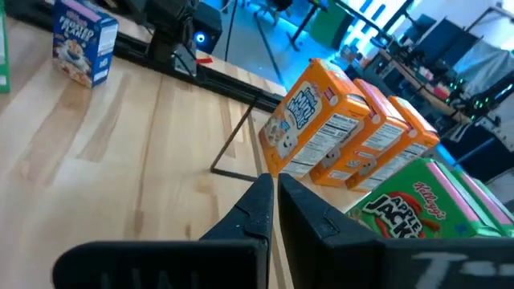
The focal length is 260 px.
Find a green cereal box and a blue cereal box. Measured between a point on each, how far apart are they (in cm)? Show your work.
Green cereal box: at (420, 205), depth ~ 21.8 cm
Blue cereal box: at (84, 26), depth ~ 38.6 cm
Difference across the image ~ 45.5 cm
Depth difference = 38.6 - 21.8 = 16.8 cm
Straight-line distance = sqrt(difference across the image**2 + depth difference**2) = sqrt(45.5**2 + 16.8**2) = 48.5 cm
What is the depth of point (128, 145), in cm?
41.1
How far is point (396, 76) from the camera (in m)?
3.598
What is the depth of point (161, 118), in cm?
48.8
